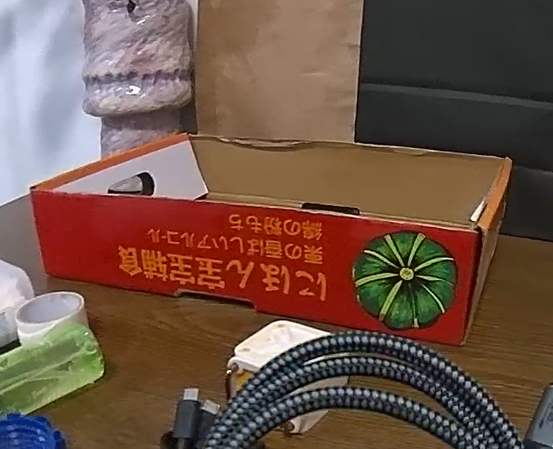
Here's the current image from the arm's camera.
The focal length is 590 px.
Measured from the camera, the point at (x=165, y=42) is 0.64m away.
From the viewpoint of this photo, the point at (x=78, y=145) is 0.84m away.
Of the point at (x=230, y=47) and the point at (x=415, y=203), the one farther from the camera is the point at (x=230, y=47).
Comparing the point at (x=436, y=219) and the point at (x=193, y=269), the smaller distance from the camera belongs to the point at (x=193, y=269).
The distance of the point at (x=470, y=156) from the point at (x=415, y=203) is about 0.07m.
The camera sees the point at (x=470, y=156) at a depth of 0.50m.
